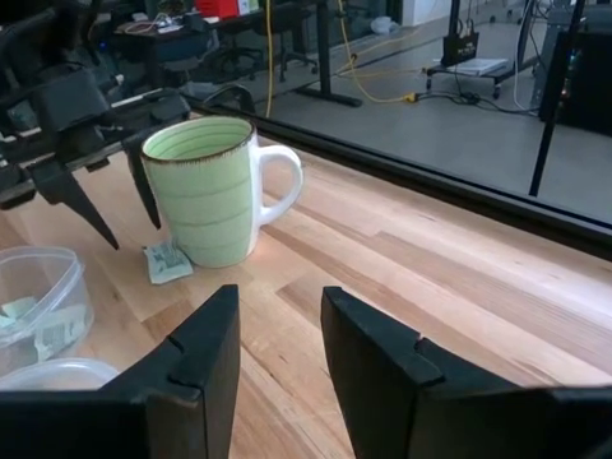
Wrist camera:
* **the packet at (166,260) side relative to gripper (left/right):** left
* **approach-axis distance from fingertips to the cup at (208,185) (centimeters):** 18.2
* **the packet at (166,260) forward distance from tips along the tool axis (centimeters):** 22.6
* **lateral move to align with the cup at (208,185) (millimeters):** left 38
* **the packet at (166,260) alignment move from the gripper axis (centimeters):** left 8.0; down 9.2
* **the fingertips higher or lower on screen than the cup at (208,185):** lower
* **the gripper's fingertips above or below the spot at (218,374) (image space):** above
